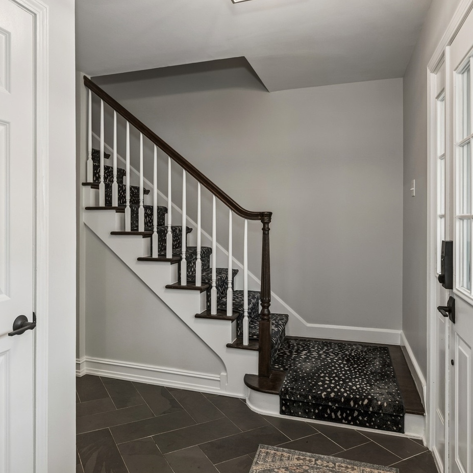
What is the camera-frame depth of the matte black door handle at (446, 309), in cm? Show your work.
Edges: (451, 295), (451, 322)
True size across the line of sight ≈ 11.3 cm
Apparent size = 322 − 295 = 27 px
Focal length ≈ 390 px
Distance = focal length × true size ÷ apparent size = 390 × 11.3 ÷ 27 = 163.2 cm
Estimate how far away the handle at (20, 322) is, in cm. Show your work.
Edges: (8, 333), (35, 327)
True size across the line of sight ≈ 9.2 cm
Apparent size = √((35 − 8)² + (333 − 327)²) = 28 px
Distance = focal length × true size ÷ apparent size = 390 × 9.2 ÷ 28 = 128.1 cm
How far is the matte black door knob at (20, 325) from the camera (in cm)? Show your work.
Edges: (8, 333), (35, 327)
True size across the line of sight ≈ 9.2 cm
Apparent size = √((35 − 8)² + (333 − 327)²) = 28 px
Distance = focal length × true size ÷ apparent size = 390 × 9.2 ÷ 28 = 128.1 cm
